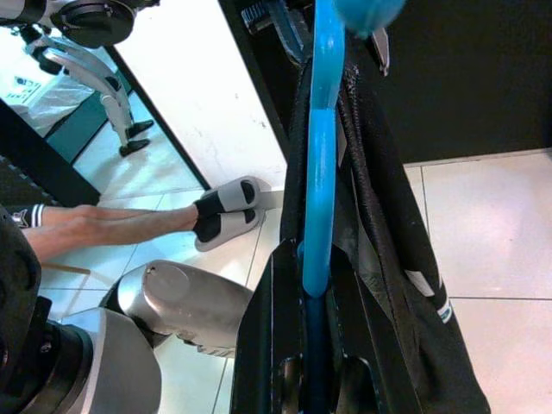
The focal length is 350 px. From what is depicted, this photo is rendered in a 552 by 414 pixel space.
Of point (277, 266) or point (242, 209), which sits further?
point (242, 209)

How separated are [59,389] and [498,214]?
102.6 cm

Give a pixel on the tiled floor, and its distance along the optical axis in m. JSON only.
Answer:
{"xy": [501, 233], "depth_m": 0.901}

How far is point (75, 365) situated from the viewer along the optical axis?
23.4cm

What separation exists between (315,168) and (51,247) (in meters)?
1.056

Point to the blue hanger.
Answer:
(320,172)

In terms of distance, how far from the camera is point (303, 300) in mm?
75

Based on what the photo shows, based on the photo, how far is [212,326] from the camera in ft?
1.270

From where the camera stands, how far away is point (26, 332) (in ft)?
0.687

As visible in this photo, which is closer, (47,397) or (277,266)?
(277,266)

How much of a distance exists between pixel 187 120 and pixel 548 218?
99.8 centimetres

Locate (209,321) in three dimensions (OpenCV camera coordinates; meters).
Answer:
(-0.072, 0.131, 0.381)

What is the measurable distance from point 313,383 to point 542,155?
3.944ft

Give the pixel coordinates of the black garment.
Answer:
(388, 250)

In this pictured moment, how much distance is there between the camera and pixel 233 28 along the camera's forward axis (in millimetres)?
783

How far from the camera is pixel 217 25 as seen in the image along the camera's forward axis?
80.4 centimetres

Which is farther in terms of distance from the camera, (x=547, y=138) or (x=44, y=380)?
(x=547, y=138)

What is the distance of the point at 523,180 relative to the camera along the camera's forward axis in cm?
96.5

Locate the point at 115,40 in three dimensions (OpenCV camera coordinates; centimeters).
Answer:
(-13.5, -13.6, 29.5)

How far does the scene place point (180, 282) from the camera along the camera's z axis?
368mm
